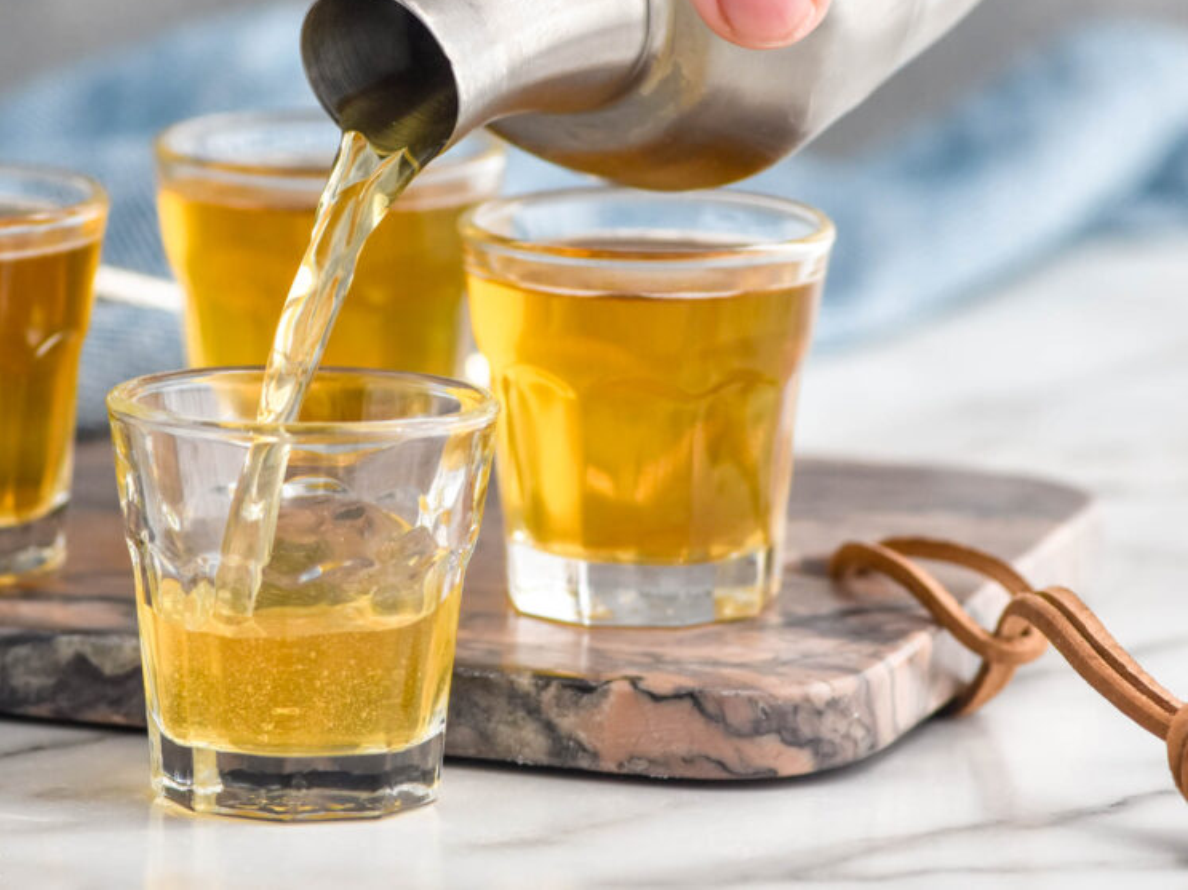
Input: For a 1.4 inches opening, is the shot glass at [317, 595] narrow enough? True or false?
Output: False.
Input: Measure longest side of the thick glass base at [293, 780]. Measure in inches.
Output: 1.5 inches.
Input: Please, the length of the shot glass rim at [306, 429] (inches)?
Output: 2.1 inches.
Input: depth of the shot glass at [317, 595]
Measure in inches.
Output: 17.9 inches.
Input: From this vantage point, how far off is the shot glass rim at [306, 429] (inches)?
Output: 17.7 inches.
